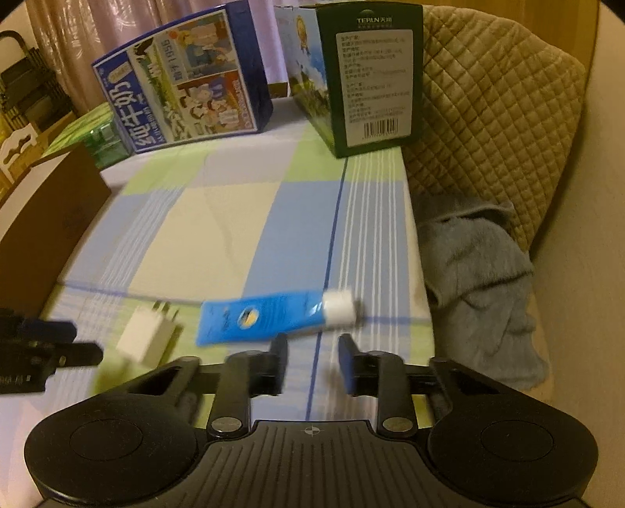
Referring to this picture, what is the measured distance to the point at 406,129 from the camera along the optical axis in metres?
0.343

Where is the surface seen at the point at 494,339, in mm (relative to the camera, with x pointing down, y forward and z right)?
(129, 458, 342)

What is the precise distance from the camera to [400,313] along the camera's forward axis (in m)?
0.231

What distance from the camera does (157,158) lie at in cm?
45.2

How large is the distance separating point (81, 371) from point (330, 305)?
10.95 inches

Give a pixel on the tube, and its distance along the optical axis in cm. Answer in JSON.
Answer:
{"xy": [258, 318], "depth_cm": 23.8}

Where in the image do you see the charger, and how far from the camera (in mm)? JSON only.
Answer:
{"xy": [146, 336], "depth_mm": 222}

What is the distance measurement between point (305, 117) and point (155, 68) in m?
0.269

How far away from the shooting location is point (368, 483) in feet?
0.134

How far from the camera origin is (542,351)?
0.451m

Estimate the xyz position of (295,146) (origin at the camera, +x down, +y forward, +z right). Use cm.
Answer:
(-17.9, 39.4, -2.2)

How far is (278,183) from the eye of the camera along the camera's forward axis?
34.9cm

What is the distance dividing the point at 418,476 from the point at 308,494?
0.020 meters

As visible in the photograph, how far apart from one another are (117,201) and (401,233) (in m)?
0.432

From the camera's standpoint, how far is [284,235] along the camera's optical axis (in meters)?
0.298

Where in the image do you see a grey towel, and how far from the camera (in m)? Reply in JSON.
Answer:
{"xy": [480, 289], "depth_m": 0.482}

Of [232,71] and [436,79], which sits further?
[436,79]

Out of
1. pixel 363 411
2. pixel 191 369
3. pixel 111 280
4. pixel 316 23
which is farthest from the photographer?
pixel 111 280

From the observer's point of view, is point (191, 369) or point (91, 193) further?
point (91, 193)

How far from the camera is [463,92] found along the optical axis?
0.382 m
